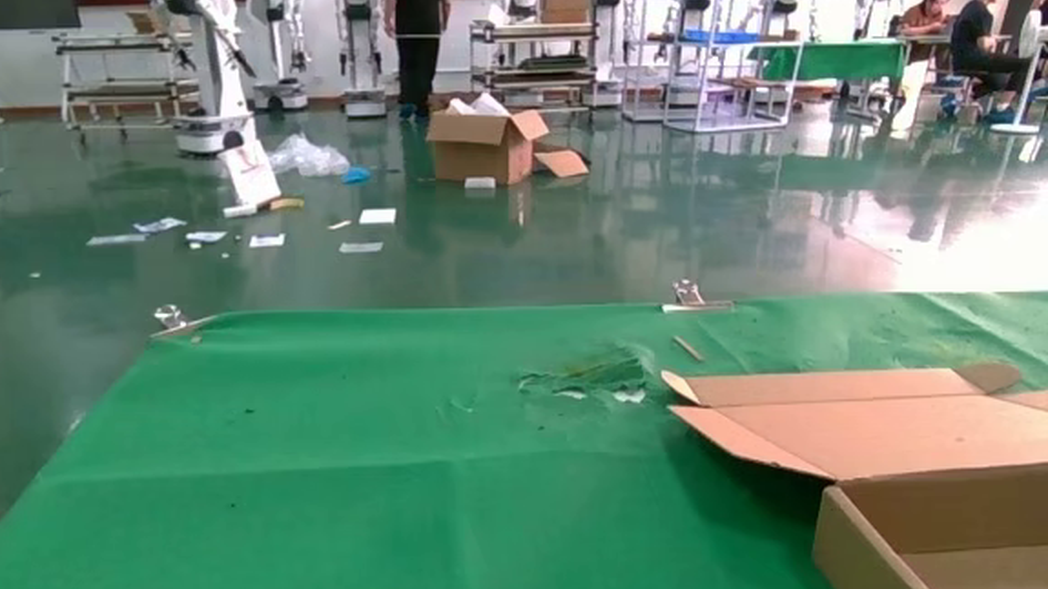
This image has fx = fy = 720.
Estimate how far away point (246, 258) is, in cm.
314.7
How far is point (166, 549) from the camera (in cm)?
43.1
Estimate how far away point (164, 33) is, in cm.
498.8
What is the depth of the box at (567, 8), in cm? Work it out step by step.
True size ~ 32.6 cm
Edge pixels: (544, 8), (589, 8)
Size in the image = 589 - 544 = 45 px
Depth = focal length * true size / size in the image = 720 * 32.6 / 45 = 521.6 cm
